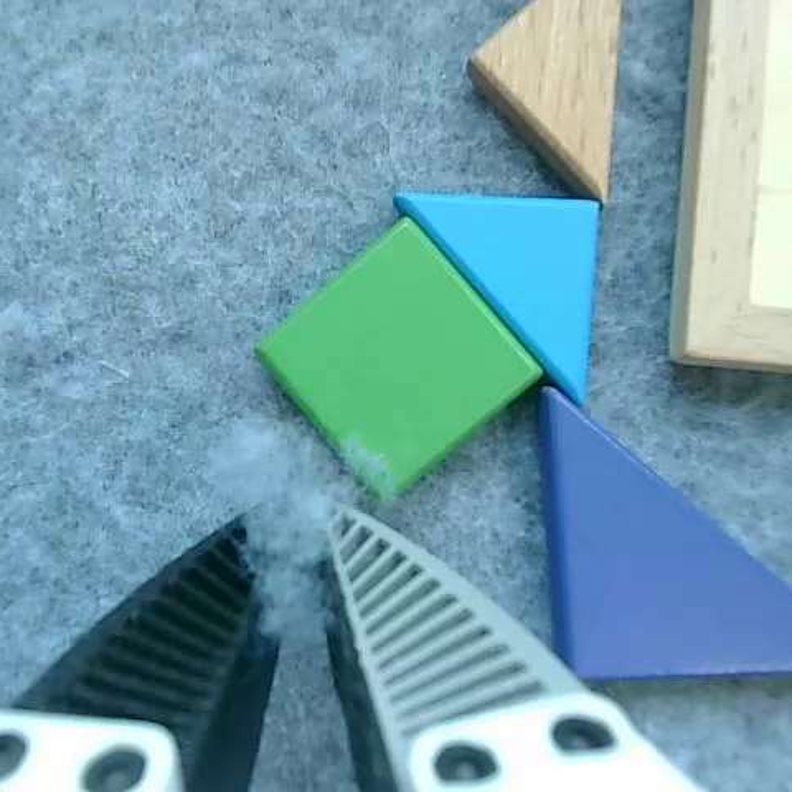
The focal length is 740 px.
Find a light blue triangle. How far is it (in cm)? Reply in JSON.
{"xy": [525, 251], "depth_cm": 12.1}
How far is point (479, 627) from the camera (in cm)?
9.1
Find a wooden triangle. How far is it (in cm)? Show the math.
Location: (546, 66)
Edge pixels: (483, 91), (612, 100)
Apparent size = √((612 - 483)² + (100 - 91)²) = 129 px
Actual size ≈ 2.1 cm
Distance = focal length × actual size / apparent size = 740 × 2.1 / 129 = 12.0 cm
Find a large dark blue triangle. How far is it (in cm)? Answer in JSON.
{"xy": [657, 593], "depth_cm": 11.5}
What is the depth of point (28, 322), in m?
0.136
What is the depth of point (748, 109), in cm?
11.9
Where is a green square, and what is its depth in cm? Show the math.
Location: (396, 358)
Edge pixels: (319, 427), (476, 294)
Apparent size = √((476 - 319)² + (427 - 294)²) = 206 px
Actual size ≈ 3.4 cm
Distance = focal length × actual size / apparent size = 740 × 3.4 / 206 = 12.2 cm
